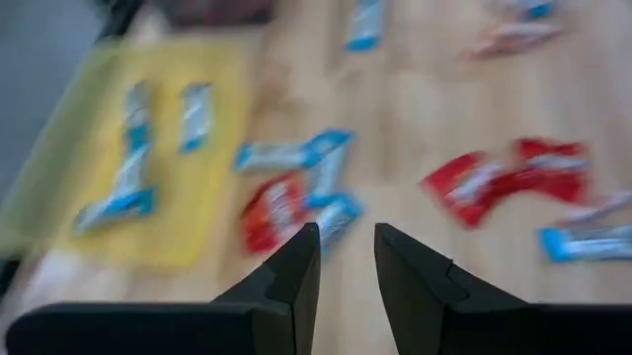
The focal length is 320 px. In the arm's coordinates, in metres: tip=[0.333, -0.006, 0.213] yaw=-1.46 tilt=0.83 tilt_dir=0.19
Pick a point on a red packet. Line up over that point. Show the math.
Red packet: at (275, 211)
Going straight down, the gripper lands at: (352, 305)
Error right in the picture ≈ -0.075 m
Error up in the picture ≈ 0.093 m
Picture right, in the arm's axes = (cos(yaw), sin(yaw)) = (cos(-1.46), sin(-1.46)) = (0.111, -0.994)
Picture up, in the arm's axes = (-sin(yaw), cos(yaw)) = (0.994, 0.111)
Move = error right · picture right + error up · picture up = -0.075 · (0.111, -0.994) + 0.093 · (0.994, 0.111) = (0.084, 0.085) m
Goal = tip + move = (0.333, -0.006) + (0.084, 0.085) = (0.417, 0.079) m
Length of the move = √(0.084² + 0.085²) = 0.120 m
Lined up before the move (within 0.02 m)? 0.120 ≥ 0.02, so no
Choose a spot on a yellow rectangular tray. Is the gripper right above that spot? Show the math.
Yellow rectangular tray: at (66, 177)
Going straight down, the gripper lands at: (352, 305)
Error right in the picture ≈ -0.328 m
Error up in the picture ≈ 0.143 m
Picture right, in the arm's axes = (cos(yaw), sin(yaw)) = (cos(-1.46), sin(-1.46)) = (0.111, -0.994)
Picture up, in the arm's axes = (-sin(yaw), cos(yaw)) = (0.994, 0.111)
Move = error right · picture right + error up · picture up = -0.328 · (0.111, -0.994) + 0.143 · (0.994, 0.111) = (0.106, 0.342) m
Goal = tip + move = (0.333, -0.006) + (0.106, 0.342) = (0.439, 0.336) m
Length of the move = √(0.106² + 0.342²) = 0.358 m
Lined up (within 0.02 m)? 0.358 ≥ 0.02, so no
